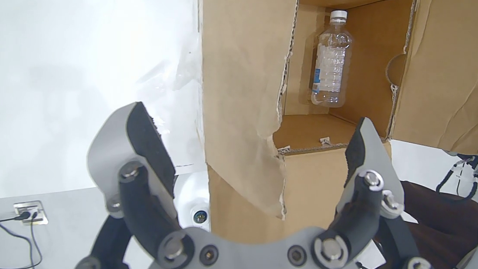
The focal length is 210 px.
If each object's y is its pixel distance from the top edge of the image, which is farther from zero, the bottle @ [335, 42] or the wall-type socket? the wall-type socket
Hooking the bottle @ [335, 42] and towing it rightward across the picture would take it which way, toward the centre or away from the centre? away from the centre
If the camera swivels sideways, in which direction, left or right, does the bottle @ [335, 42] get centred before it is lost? right
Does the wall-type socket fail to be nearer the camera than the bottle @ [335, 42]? yes
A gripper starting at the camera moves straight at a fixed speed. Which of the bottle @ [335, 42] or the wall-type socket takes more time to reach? the wall-type socket
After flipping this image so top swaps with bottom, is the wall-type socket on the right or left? left
